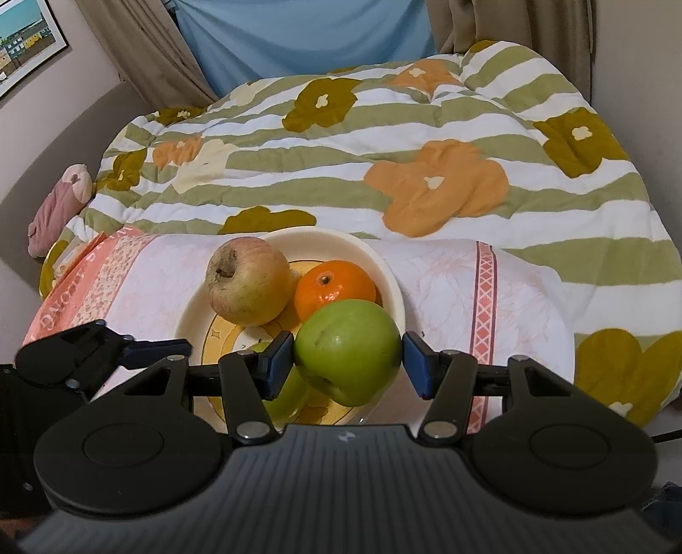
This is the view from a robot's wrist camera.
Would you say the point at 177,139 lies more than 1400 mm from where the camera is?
No
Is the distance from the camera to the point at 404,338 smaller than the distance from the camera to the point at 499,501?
No
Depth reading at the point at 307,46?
1150 mm
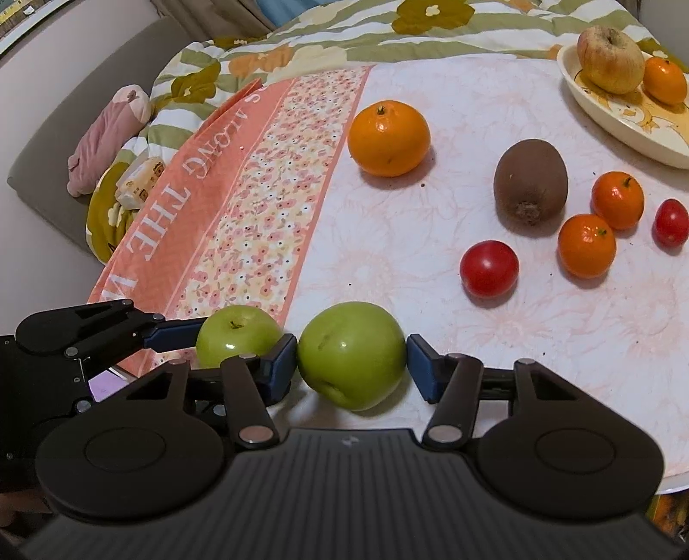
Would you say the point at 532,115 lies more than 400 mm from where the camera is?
No
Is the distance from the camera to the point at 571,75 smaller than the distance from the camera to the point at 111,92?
Yes
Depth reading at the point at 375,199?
234 mm
